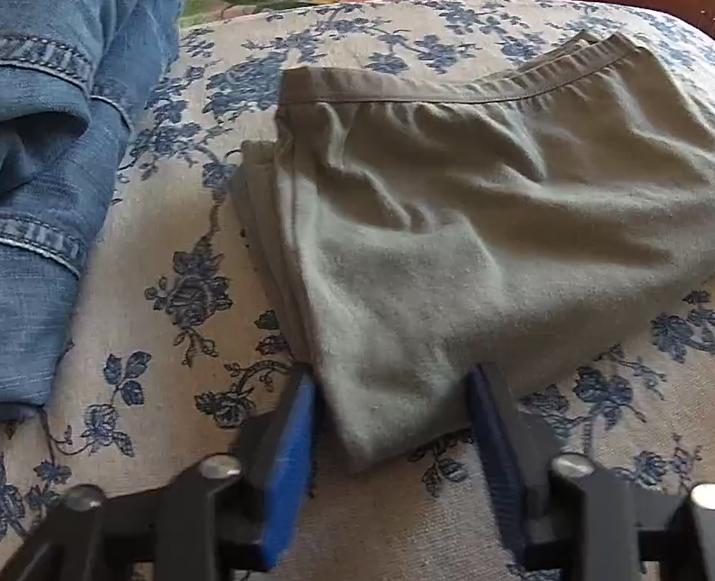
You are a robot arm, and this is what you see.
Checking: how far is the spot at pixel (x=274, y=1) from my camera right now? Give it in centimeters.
It's 99.3 centimeters away.
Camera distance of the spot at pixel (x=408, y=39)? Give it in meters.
Its depth is about 0.270 meters.
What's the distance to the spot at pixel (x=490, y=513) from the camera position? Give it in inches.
The depth is 4.3 inches.
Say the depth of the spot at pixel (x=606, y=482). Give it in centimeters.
It's roughly 6.8 centimeters from the lens.
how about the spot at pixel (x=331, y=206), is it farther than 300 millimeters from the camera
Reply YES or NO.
NO
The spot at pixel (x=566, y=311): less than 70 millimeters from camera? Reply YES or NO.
NO
